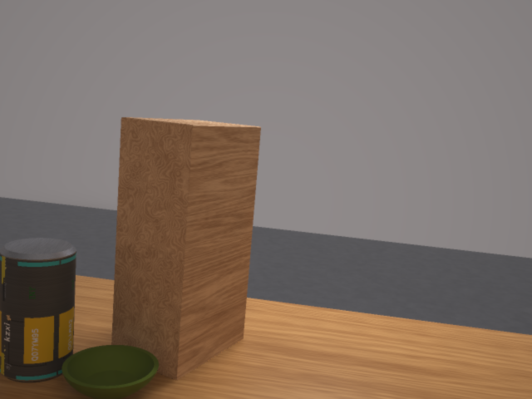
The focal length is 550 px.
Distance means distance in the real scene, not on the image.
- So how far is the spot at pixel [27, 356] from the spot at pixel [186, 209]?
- 7.6 inches
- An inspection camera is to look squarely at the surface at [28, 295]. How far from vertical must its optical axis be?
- 90°
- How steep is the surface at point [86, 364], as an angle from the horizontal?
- 49°
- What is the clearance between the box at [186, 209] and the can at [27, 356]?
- 1.5 inches
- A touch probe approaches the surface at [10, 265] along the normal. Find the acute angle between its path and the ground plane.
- 0°
